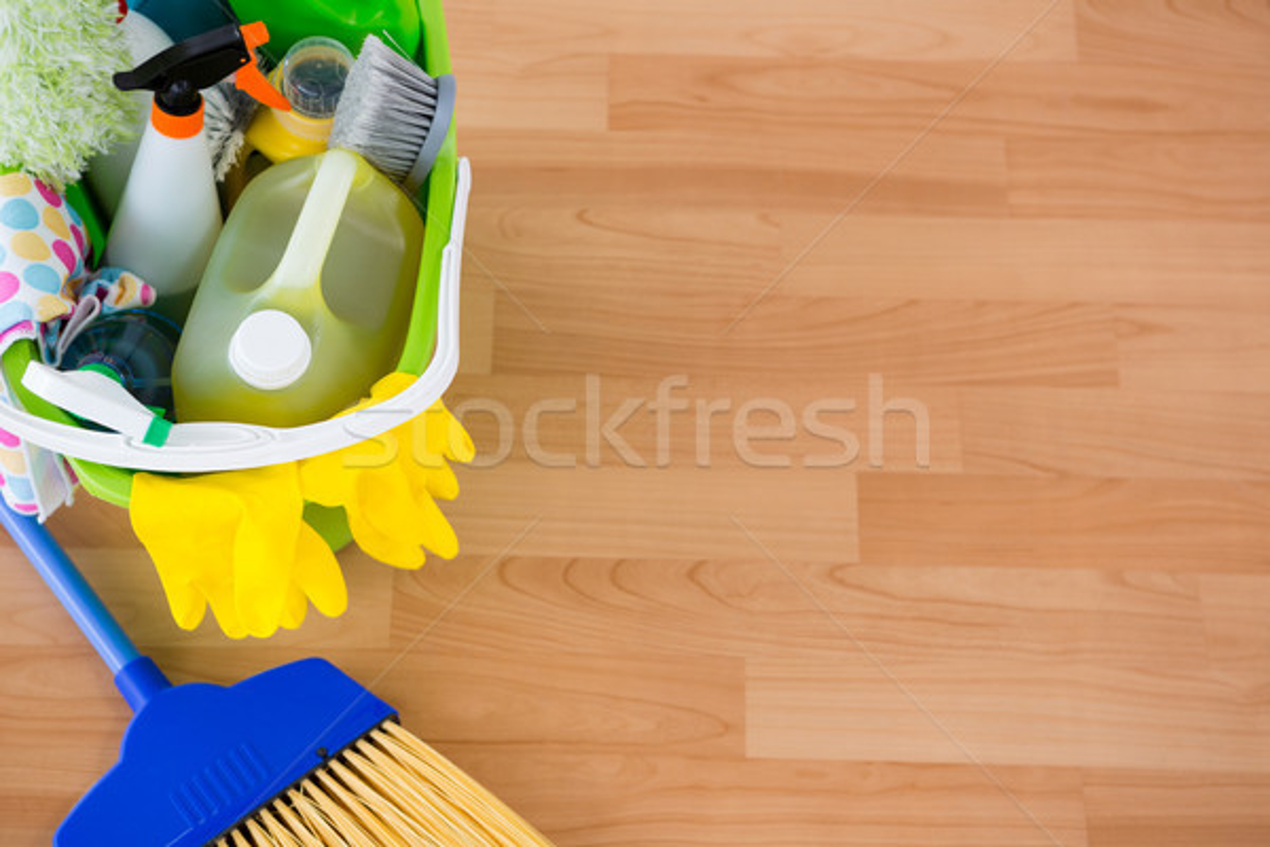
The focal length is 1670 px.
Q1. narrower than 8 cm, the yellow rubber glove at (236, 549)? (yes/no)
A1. no

